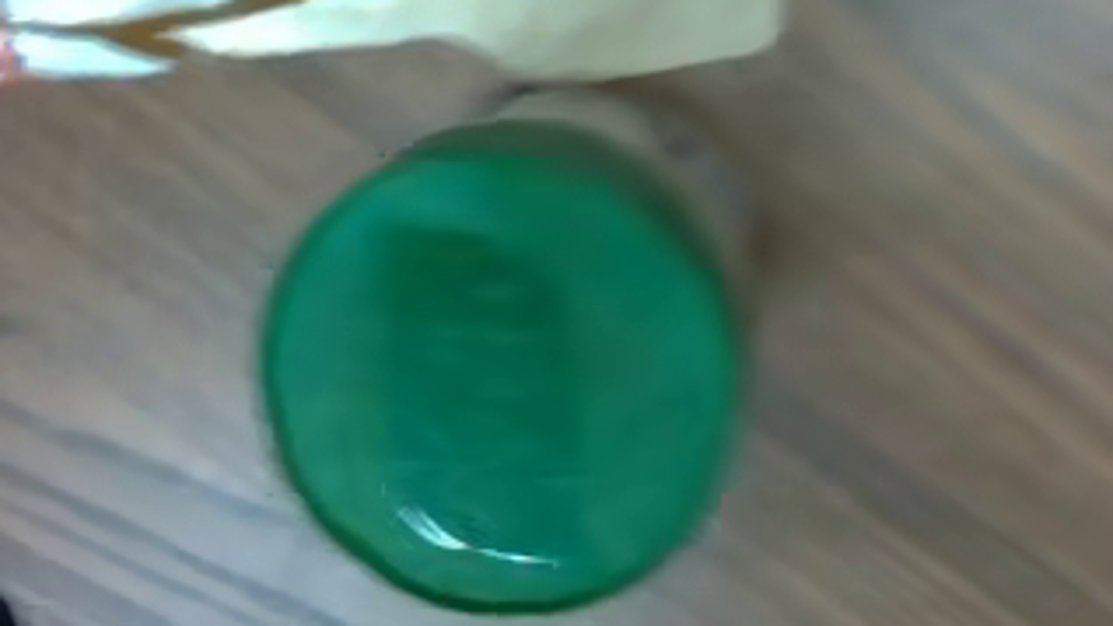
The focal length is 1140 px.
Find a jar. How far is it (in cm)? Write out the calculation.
Pixel: (505, 410)
Endpoints: (379, 168), (644, 576)
Apparent size = √((644 − 379)² + (576 − 168)²) = 487 px
True size ≈ 6.4 cm
Distance from the camera = focal length × true size ÷ apparent size = 1140 × 6.4 ÷ 487 = 15.0 cm
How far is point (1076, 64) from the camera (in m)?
0.210
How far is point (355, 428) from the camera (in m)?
0.152
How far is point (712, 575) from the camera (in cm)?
24.4
